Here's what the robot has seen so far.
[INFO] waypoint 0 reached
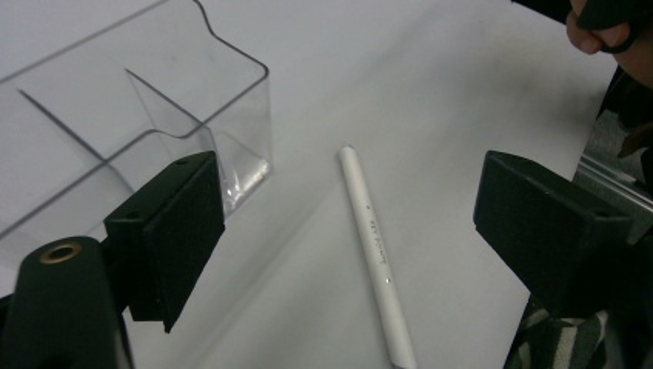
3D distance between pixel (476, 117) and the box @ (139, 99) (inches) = 9.7
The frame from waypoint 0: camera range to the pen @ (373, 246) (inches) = 8.1
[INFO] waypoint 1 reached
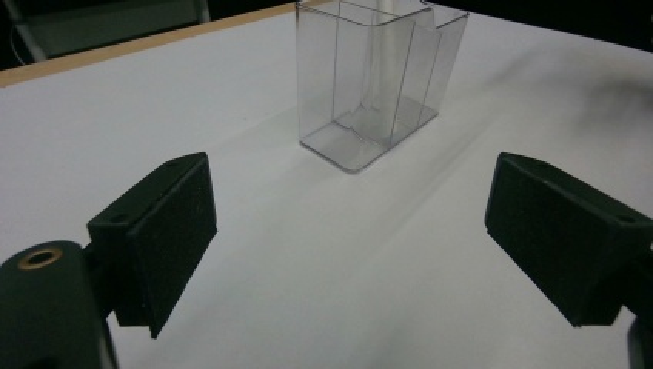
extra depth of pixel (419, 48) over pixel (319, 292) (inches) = 1.6
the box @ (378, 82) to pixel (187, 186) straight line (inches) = 5.8
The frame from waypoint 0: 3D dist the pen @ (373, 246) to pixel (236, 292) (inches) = 3.4
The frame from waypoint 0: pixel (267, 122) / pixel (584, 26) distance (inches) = 6.1
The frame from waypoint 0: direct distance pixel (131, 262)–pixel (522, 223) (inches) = 3.6
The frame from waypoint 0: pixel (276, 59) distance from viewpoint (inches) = 11.7
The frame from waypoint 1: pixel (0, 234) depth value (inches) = 7.8
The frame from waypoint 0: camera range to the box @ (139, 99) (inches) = 7.1
